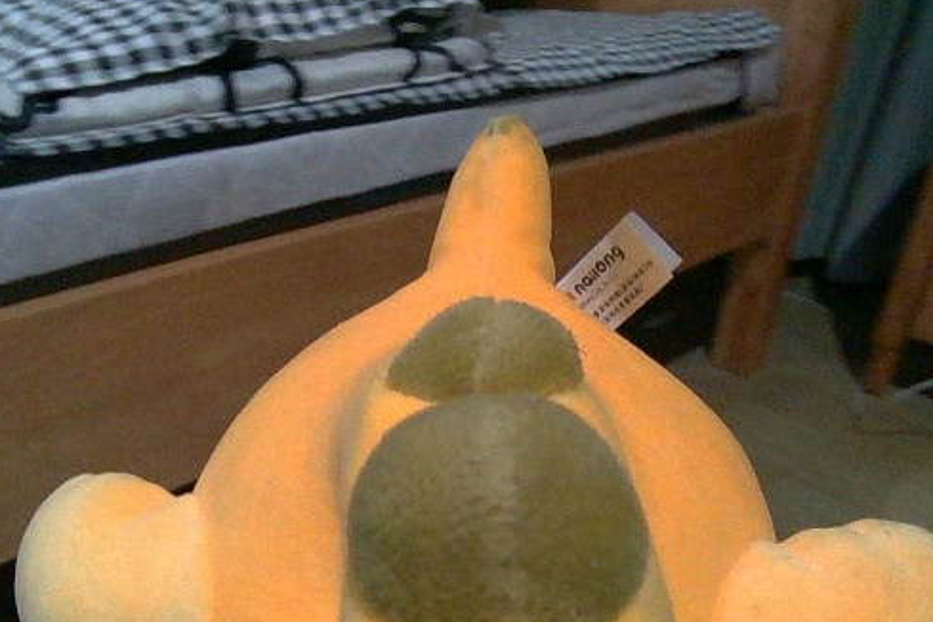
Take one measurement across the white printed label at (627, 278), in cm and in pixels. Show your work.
Actual size ≈ 2.0 cm
Edge pixels: (596, 247), (647, 299)
Size in the image = √((647 − 596)² + (299 − 247)²) = 73 px
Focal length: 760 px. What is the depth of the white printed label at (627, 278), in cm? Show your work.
Depth = focal length × actual size ÷ size in the image = 760 × 2.0 ÷ 73 = 20.8 cm
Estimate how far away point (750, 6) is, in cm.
110.9
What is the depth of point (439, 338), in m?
0.07
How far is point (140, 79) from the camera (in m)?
0.55
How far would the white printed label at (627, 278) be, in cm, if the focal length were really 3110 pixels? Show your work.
Depth = focal length × actual size ÷ size in the image = 3110 × 2.0 ÷ 73 = 85.2 cm
